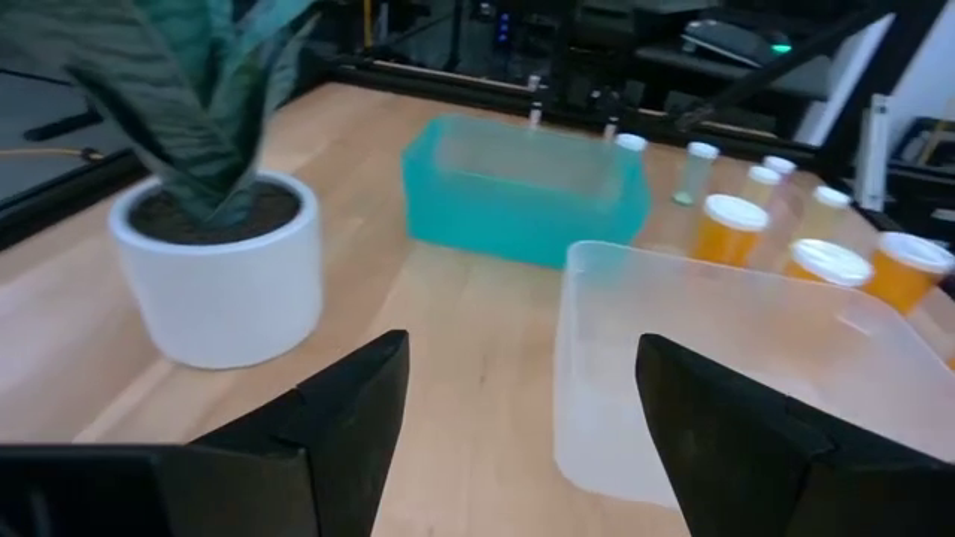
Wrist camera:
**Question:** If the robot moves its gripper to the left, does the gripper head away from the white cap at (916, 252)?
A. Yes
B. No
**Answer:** A. Yes

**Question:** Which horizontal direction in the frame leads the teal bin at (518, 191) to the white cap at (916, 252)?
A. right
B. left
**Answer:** A. right

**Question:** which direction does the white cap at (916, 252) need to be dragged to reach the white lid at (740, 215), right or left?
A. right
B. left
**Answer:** B. left

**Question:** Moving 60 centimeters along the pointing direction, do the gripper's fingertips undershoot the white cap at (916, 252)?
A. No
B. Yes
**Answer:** A. No

